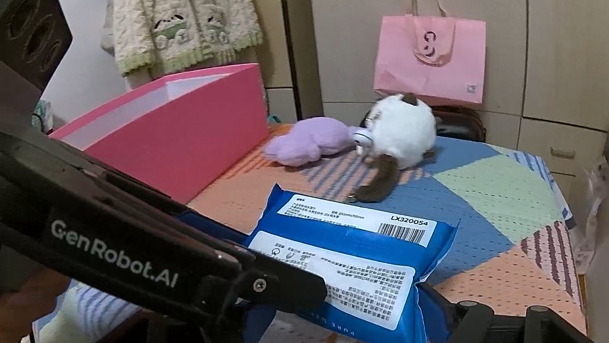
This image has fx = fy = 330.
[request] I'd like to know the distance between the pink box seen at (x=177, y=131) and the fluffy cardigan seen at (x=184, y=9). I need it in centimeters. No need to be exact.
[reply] about 86 cm
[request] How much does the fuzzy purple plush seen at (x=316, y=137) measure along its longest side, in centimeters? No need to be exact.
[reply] about 10 cm
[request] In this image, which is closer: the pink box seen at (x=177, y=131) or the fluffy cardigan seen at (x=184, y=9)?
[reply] the pink box
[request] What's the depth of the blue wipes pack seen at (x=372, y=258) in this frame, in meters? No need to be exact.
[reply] about 0.14 m
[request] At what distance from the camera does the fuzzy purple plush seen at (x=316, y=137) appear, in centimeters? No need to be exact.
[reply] about 36 cm
